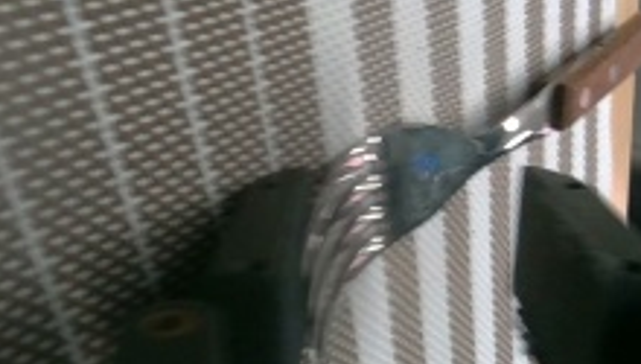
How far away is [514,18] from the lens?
0.151 metres

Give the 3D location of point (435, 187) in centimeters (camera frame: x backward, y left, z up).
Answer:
(-13.3, -2.4, -0.1)

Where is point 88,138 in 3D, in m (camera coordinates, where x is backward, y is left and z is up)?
(-0.078, 0.028, 0.005)

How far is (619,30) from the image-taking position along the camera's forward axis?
19.3 centimetres

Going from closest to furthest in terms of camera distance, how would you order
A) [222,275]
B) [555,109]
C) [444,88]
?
[222,275], [444,88], [555,109]

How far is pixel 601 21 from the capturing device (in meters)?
0.199

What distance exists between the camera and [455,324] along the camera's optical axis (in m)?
0.156

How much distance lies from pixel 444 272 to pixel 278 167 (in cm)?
6.1

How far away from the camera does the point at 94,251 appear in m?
0.083

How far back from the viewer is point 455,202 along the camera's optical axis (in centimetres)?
14.3

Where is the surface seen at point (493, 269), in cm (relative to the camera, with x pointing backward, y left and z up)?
(-16.6, -4.6, -2.3)

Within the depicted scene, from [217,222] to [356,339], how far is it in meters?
0.049

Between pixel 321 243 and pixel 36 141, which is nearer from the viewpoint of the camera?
pixel 36 141

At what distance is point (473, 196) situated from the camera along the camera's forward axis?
0.490ft

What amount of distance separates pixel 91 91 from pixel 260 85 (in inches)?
1.04

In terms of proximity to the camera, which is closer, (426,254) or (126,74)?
(126,74)

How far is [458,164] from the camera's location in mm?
136

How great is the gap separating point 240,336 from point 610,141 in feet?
0.665

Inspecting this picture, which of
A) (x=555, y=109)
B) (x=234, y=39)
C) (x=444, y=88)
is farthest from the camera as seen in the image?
(x=555, y=109)

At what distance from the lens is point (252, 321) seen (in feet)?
0.228

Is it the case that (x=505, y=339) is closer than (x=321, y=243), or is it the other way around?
(x=321, y=243)

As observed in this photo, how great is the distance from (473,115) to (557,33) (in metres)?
0.048
